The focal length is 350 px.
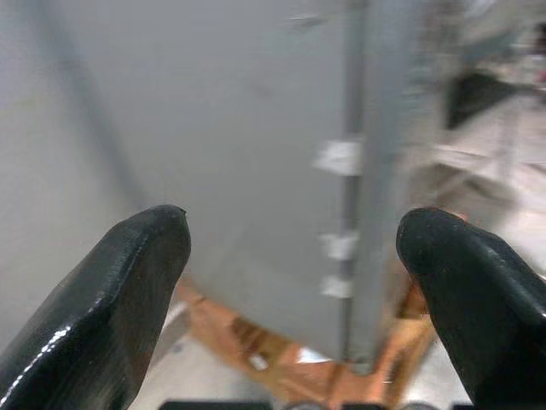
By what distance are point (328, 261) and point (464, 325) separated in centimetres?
37.9

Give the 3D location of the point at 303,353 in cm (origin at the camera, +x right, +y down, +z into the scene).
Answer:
(5.2, 27.7, 64.4)

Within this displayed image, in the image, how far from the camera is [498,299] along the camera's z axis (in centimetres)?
6.4

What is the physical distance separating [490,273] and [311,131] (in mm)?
285

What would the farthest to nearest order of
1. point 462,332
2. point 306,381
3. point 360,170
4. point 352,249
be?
point 306,381
point 352,249
point 360,170
point 462,332

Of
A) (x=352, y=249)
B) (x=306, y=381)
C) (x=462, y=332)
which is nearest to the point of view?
(x=462, y=332)

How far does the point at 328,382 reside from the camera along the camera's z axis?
714 mm

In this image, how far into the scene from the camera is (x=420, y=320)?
82.9 cm

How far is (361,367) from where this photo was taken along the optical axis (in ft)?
1.949

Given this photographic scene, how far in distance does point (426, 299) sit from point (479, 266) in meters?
0.025

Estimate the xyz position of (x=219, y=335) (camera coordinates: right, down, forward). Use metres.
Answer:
(-0.132, 0.313, 0.827)

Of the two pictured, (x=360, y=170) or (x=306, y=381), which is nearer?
(x=360, y=170)

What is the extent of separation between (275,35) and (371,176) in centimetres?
15.4

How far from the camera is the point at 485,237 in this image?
0.075m

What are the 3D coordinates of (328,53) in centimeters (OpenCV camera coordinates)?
(4.3, -12.2, 28.3)

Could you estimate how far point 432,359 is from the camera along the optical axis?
31.57 inches

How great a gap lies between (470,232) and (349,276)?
0.380 meters

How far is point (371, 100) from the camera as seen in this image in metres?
0.287

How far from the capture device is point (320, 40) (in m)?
0.280

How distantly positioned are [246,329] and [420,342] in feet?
1.297

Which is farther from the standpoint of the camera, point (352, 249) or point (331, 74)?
point (352, 249)

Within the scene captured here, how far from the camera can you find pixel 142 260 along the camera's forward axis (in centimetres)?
7.0

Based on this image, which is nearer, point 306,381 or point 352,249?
point 352,249
